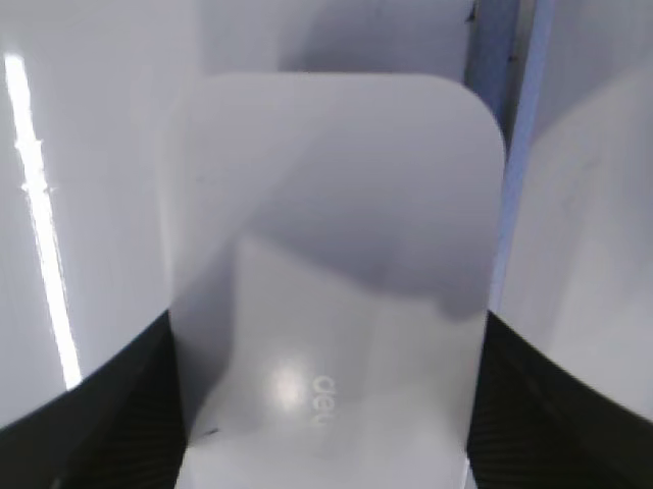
Can you see whether the eraser at (337,255) or point (115,29) is farther from the camera? point (115,29)
Point (419,245) — depth? No need to be exact. Spell it out. nine centimetres
Please report how much more distance separates the camera from point (595,204) than from point (396,300). No need to be exact. Spell it out. five centimetres
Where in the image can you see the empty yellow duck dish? not in the image
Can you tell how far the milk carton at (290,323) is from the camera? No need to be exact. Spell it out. can't see any milk carton
